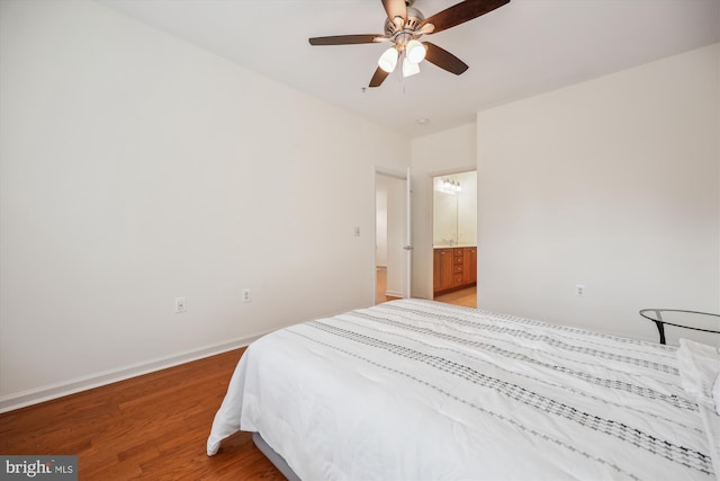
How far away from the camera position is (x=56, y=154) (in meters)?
1.86

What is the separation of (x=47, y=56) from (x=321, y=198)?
7.36 feet

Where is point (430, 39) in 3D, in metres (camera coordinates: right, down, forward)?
(0.56, -1.60, 2.37)

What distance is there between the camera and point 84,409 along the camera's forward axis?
68.7 inches

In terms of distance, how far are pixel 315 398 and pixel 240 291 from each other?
196cm

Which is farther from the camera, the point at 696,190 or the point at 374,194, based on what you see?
the point at 374,194

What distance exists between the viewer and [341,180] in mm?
3598

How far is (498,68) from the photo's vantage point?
2703 mm

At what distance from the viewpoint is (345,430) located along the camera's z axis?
90 cm

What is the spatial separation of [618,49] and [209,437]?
12.8ft

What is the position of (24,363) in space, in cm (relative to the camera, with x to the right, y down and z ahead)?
(-202, 74, 178)

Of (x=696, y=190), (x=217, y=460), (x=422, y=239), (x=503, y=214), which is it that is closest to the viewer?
(x=217, y=460)

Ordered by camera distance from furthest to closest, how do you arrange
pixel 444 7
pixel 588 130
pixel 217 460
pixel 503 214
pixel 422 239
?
pixel 422 239 → pixel 503 214 → pixel 588 130 → pixel 444 7 → pixel 217 460

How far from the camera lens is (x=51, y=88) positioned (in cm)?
184

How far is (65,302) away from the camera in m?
1.90

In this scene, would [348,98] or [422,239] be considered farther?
[422,239]

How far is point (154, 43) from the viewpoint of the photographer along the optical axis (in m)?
2.23

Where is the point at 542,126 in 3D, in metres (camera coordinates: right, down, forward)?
(1.99, -1.23, 3.22)

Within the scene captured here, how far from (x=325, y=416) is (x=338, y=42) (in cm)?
203

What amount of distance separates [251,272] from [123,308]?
0.97 m

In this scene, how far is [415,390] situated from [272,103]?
2.91 meters

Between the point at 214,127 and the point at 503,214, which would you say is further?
the point at 503,214

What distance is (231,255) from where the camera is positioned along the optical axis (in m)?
2.65
